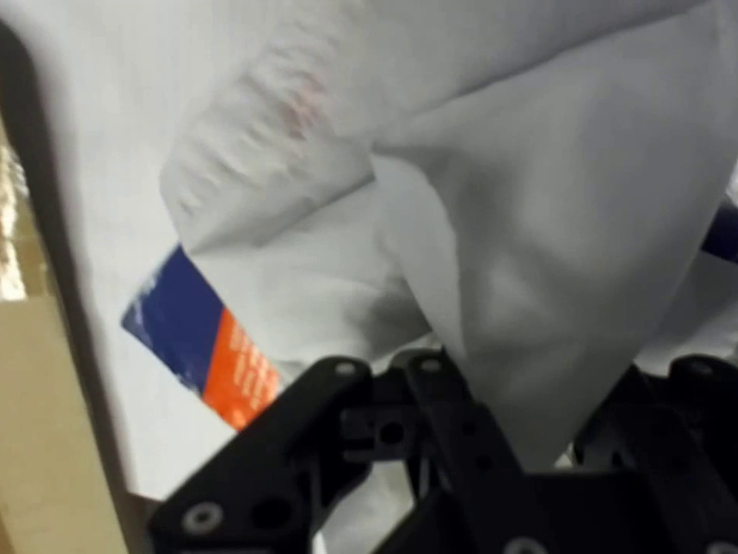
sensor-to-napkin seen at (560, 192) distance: 0.13m.
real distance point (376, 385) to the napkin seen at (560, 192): 0.06m.
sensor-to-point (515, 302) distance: 0.13m.
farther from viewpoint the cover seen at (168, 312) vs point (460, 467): The cover seen at (168, 312).
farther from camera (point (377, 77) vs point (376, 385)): Point (377, 77).
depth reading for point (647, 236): 0.13m.
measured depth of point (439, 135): 0.14m.
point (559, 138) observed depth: 0.13m.
